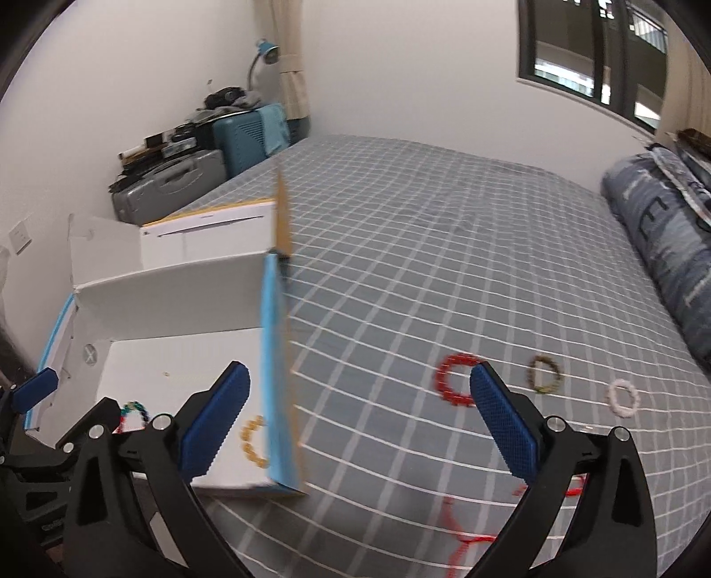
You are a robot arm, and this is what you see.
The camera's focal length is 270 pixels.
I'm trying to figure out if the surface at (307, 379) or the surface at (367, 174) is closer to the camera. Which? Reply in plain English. The surface at (307, 379) is nearer the lens.
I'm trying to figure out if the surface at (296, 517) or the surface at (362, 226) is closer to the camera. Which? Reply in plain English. The surface at (296, 517) is nearer the lens.
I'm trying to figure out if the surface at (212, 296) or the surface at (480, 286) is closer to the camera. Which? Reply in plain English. The surface at (212, 296) is nearer the lens.
